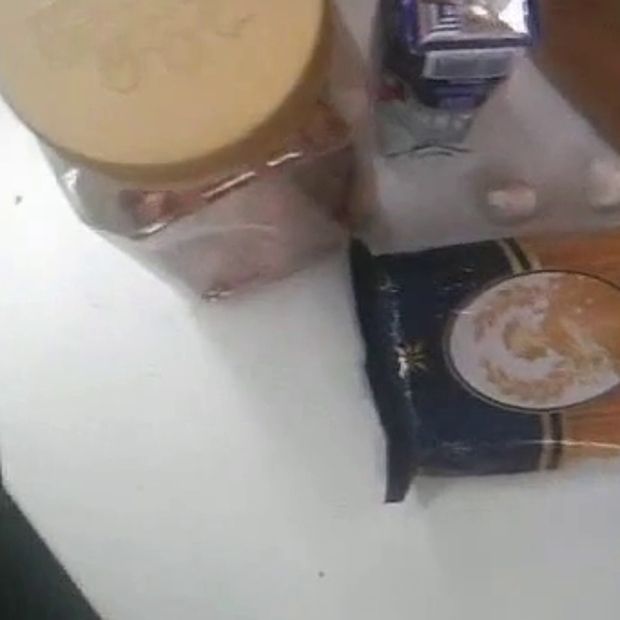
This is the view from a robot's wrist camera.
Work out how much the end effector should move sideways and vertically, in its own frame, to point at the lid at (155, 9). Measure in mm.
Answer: left: 39 and up: 46
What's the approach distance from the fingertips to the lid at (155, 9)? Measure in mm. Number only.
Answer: 136
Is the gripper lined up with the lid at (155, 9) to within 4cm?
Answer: No
